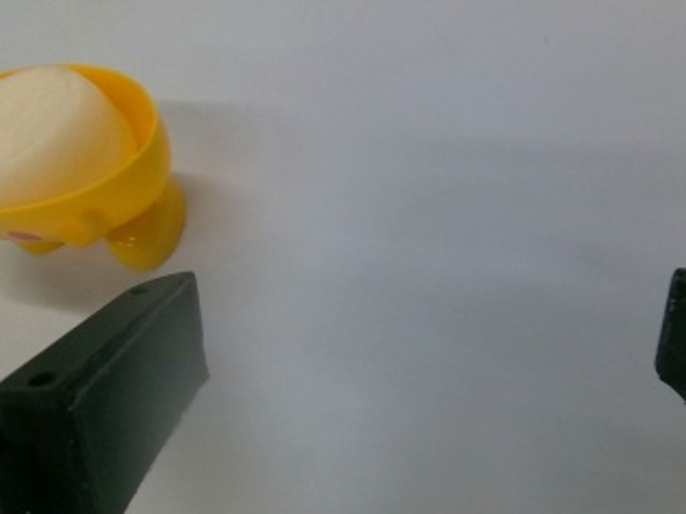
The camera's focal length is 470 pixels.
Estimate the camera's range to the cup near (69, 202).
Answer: approximately 15.9 cm
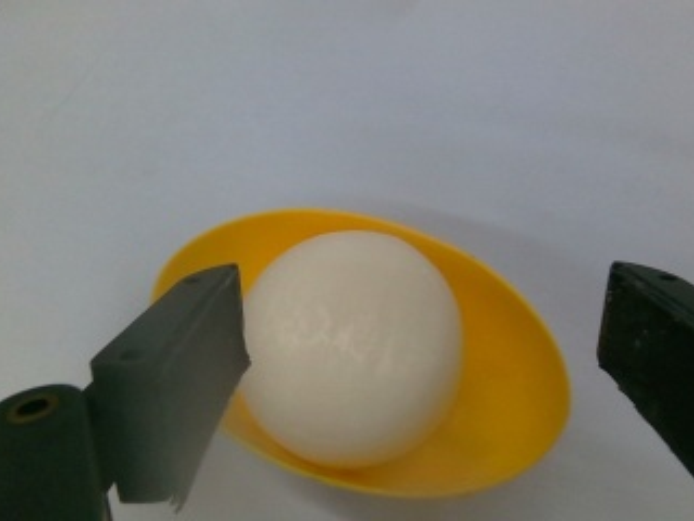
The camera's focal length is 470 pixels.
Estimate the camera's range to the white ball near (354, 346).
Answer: approximately 12.6 cm
